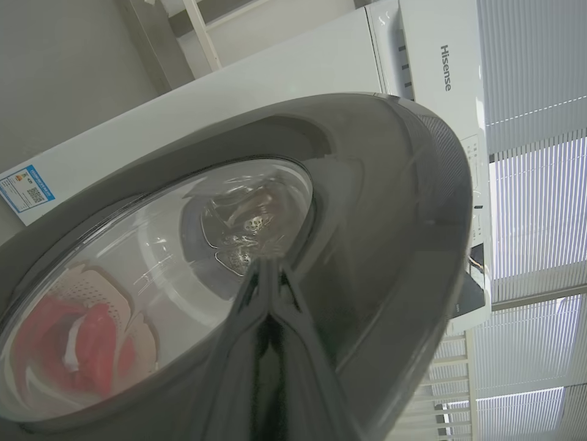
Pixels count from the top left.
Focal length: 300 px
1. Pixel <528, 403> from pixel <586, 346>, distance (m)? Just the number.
0.67
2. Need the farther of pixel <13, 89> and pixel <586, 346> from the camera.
pixel <586, 346>
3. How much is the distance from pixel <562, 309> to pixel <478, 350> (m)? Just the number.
0.55
